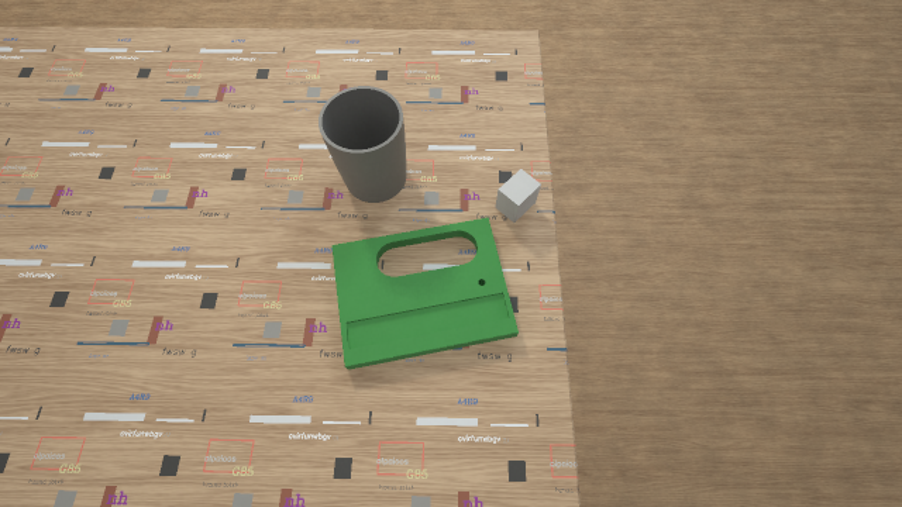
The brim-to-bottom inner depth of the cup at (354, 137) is 9.6 centimeters.
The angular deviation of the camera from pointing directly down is 25°.
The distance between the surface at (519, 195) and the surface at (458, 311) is 13.4 centimeters.
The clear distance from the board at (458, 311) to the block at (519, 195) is 2.1 centimeters.
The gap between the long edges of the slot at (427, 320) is 2.6 centimeters.
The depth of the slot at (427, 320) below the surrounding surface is 0.4 centimeters.
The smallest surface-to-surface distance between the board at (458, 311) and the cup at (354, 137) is 4.8 centimeters.
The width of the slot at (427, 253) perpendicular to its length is 3.9 centimeters.
